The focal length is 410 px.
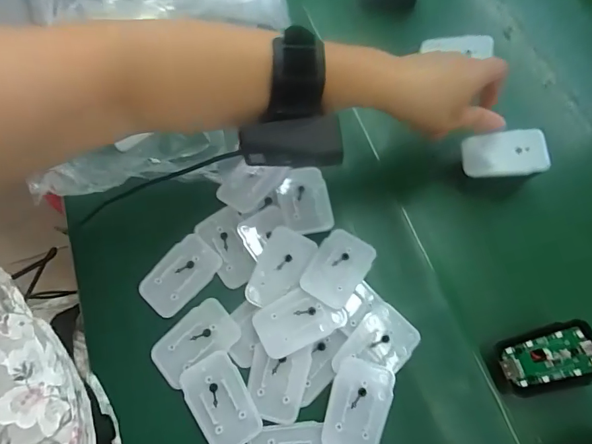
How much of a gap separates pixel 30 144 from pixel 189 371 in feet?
0.66

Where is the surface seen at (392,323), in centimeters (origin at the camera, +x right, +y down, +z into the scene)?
(7.8, 8.3, 33.5)

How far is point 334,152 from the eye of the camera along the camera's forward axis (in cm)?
28.1

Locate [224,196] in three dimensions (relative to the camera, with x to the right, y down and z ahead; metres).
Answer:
(-0.066, -0.023, 0.374)

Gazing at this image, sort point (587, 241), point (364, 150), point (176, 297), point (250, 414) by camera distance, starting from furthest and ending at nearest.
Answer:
point (587, 241) → point (364, 150) → point (176, 297) → point (250, 414)

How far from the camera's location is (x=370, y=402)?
1.029ft

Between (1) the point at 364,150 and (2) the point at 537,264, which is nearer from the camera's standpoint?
(1) the point at 364,150

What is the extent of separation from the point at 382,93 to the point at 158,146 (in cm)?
22.0

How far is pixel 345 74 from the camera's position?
282mm

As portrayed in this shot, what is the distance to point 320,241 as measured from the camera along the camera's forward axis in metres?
0.36

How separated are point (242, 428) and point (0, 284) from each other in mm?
202

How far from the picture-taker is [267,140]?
0.918 ft

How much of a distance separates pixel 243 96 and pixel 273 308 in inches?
6.57

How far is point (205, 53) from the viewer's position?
10.05 inches

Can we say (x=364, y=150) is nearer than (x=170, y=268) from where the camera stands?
No

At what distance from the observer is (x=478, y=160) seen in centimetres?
37.4

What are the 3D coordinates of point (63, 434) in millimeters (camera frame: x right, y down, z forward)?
(-110, 101, 192)

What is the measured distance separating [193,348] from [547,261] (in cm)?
64.0

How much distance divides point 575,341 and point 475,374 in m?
0.12

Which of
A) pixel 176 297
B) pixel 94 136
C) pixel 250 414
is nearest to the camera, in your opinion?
pixel 94 136

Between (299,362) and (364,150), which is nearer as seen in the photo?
(299,362)

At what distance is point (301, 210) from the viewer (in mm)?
369

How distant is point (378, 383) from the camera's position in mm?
317
